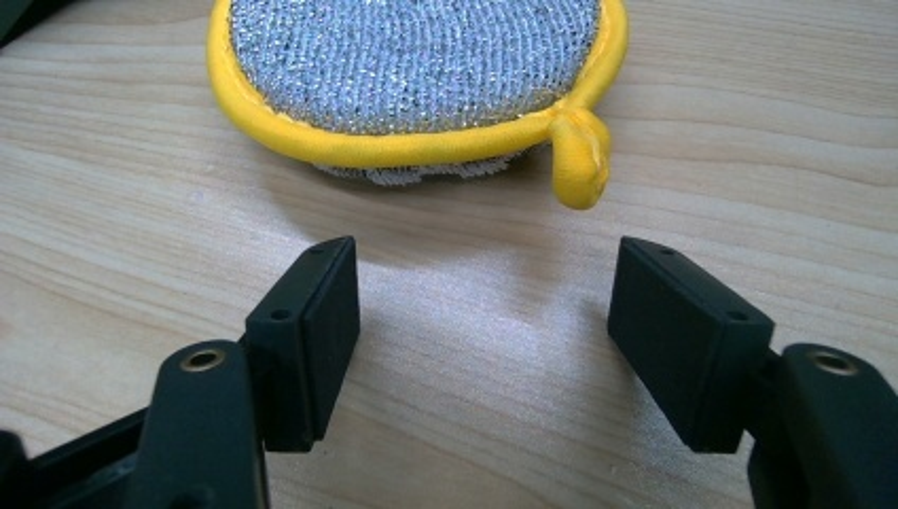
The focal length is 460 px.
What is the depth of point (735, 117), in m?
0.140
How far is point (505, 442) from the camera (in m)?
0.097
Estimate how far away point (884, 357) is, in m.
0.105
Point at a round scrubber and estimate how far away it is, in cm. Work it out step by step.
Position in the image: (397, 90)
Edges: (219, 103), (594, 103)
Size in pixels = 594 - 219 = 375 px
Real size: about 9.2 cm
Distance from the camera = focal length * real size / size in pixels = 460 * 9.2 / 375 = 11.3 cm
